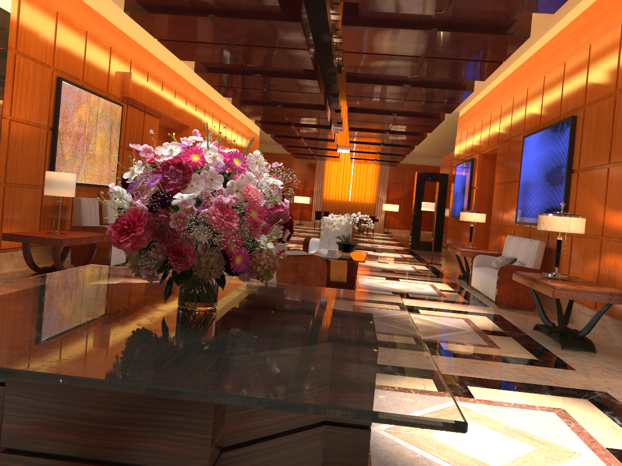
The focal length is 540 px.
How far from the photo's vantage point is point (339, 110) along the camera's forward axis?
1690 centimetres

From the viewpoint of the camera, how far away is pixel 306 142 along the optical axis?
18643 millimetres

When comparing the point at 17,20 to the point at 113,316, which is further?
the point at 17,20

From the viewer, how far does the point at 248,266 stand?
182cm

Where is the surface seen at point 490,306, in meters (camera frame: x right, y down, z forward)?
(2.40, 1.27, 7.20)

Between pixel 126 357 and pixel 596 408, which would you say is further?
pixel 596 408

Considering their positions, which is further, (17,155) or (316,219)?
(316,219)

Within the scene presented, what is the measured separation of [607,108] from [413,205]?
11373 millimetres

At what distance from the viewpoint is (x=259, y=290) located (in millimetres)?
2428

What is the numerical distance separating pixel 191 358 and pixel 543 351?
14.5 feet

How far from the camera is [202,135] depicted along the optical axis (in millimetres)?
13843

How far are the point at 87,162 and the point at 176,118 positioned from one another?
148 inches

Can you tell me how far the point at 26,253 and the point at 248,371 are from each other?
575 centimetres

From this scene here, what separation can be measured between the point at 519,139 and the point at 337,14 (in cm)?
376

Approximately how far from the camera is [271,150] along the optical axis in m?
29.2

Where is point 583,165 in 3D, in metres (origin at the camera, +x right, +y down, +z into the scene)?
(3.32, -0.56, 6.56)

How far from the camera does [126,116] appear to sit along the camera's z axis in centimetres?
964

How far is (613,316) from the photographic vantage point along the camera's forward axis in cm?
554

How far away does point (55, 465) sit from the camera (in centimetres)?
130

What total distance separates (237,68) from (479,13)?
4.65 metres

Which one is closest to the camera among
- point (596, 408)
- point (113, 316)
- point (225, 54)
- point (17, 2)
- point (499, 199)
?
point (113, 316)

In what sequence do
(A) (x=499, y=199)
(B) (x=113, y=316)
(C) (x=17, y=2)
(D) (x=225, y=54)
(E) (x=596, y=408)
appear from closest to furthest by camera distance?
(B) (x=113, y=316), (E) (x=596, y=408), (C) (x=17, y=2), (D) (x=225, y=54), (A) (x=499, y=199)

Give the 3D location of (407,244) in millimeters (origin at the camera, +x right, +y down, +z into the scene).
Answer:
(3567, 1206, 19817)
